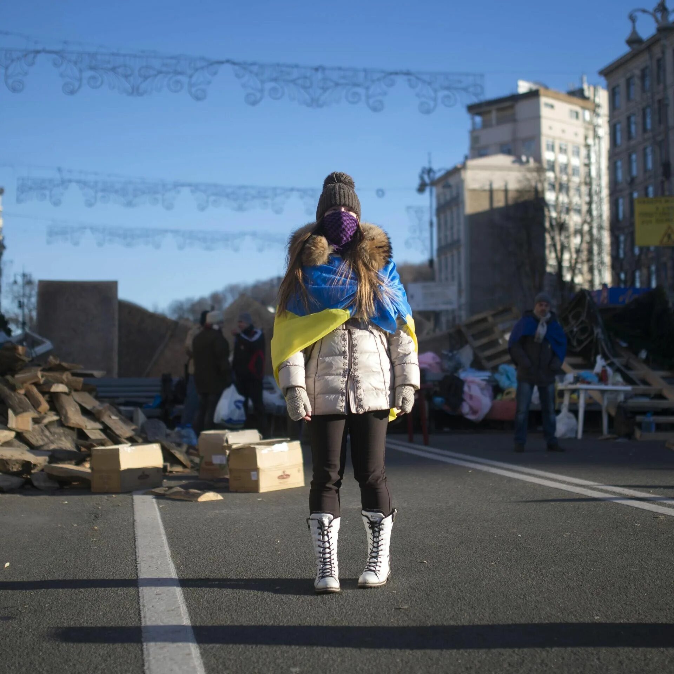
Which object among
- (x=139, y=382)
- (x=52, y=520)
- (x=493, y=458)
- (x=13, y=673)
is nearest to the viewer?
(x=13, y=673)

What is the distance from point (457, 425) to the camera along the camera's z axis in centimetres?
1628

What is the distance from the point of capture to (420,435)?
15203 millimetres

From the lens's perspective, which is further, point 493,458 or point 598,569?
point 493,458

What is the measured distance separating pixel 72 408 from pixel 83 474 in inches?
125

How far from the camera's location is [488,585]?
4246 mm

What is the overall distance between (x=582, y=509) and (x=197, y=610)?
3306mm

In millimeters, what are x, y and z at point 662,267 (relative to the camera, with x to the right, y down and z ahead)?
(9961, -2134, 28047)

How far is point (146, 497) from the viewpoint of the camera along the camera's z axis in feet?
25.9

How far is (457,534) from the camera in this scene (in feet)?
18.3

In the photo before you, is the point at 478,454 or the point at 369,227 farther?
the point at 478,454

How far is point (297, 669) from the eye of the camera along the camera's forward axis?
3176mm

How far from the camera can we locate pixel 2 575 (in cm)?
477

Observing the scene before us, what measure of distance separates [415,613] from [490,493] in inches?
144

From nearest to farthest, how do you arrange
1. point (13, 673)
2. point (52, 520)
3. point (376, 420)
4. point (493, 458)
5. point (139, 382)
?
point (13, 673)
point (376, 420)
point (52, 520)
point (493, 458)
point (139, 382)

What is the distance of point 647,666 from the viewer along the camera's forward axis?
308 cm

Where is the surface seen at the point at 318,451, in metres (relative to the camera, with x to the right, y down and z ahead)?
(-0.09, 0.55, 4.40)

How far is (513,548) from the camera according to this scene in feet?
16.7

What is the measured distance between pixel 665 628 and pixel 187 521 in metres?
3.72

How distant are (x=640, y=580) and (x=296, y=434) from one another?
32.9 feet

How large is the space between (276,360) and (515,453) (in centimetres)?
734

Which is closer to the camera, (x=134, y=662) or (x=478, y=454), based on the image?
(x=134, y=662)

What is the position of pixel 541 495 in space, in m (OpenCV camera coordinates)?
(1.60, 1.24, 7.15)
